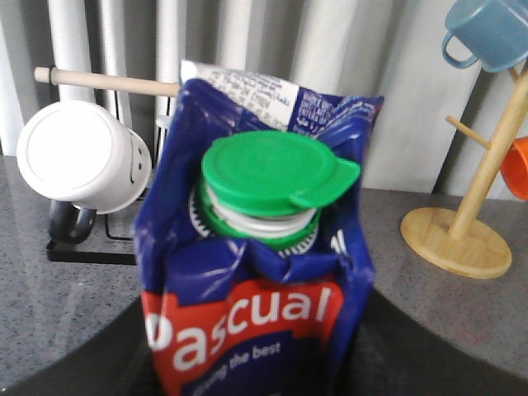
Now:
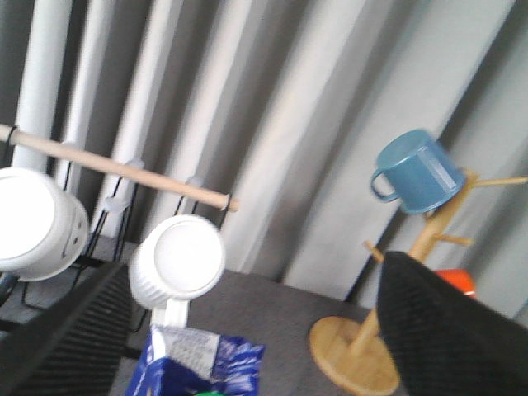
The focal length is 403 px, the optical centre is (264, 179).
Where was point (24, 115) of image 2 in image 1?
[64, 67]
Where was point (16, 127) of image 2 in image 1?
[54, 66]
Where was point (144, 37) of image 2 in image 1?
out of view
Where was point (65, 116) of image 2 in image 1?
[103, 59]
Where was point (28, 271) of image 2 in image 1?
[100, 198]
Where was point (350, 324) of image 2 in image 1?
[444, 212]
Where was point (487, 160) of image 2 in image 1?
out of view
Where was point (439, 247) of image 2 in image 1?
out of view
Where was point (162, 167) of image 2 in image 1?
hidden
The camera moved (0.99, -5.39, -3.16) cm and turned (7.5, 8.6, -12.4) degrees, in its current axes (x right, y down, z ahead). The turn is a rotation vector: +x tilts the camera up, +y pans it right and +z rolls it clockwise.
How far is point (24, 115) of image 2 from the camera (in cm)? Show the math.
Match in image 1: (64, 67)
Lens distortion: small
Without the rotation = (64, 67) rotated by (-7.5, -8.6, 12.4) degrees = (17, 66)
Disparity in y = 66 - 115 = -49 px
Pixels from centre = 66 - 179 = -113 px
Depth = (focal length * move down - pixels from centre * move ahead) / disparity = (403 * (-5.39) - (-113) * (-3.16)) / (-49) = (-2172.17 - 357.08) / (-49) = -2529.25 / (-49) = 51.6 cm
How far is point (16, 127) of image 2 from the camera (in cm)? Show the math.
Match in image 1: (54, 66)
Lens distortion: small
Without the rotation = (54, 66) rotated by (-7.5, -8.6, 12.4) degrees = (6, 63)
Disparity in y = 63 - 127 = -64 px
Pixels from centre = 63 - 179 = -116 px
Depth = (focal length * move down - pixels from centre * move ahead) / disparity = (403 * (-5.39) - (-116) * (-3.16)) / (-64) = (-2172.17 - 366.56) / (-64) = -2538.73 / (-64) = 39.7 cm
